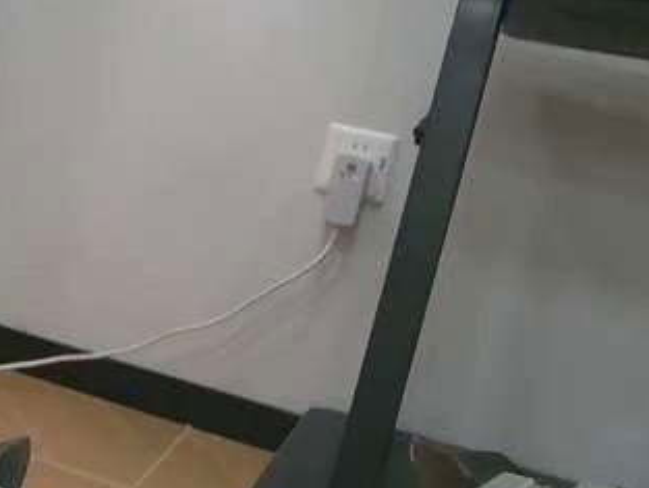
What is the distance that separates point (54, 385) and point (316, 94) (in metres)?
0.531

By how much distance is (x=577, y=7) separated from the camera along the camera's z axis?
0.775m

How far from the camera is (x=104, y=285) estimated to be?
1088mm

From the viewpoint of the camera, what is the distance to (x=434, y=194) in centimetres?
75.8

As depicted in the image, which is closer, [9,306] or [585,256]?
[585,256]

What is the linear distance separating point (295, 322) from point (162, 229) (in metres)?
0.216

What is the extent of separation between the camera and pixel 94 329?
1.096 metres

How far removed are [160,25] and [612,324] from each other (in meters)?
0.667

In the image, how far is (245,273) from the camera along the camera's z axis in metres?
1.063

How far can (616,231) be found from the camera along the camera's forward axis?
3.303ft

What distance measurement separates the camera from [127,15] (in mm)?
1055

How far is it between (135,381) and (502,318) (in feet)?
1.579

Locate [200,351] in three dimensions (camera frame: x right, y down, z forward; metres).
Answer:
(-0.168, 0.145, 1.079)

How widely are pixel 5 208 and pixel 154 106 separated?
26.4 centimetres

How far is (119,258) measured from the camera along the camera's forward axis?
3.552ft

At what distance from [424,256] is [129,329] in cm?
50.0

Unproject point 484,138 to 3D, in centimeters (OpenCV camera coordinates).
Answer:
(18.4, -12.5, 101.3)

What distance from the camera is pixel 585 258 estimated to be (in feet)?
3.330

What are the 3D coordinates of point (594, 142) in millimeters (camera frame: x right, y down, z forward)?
(303, -116, 1002)
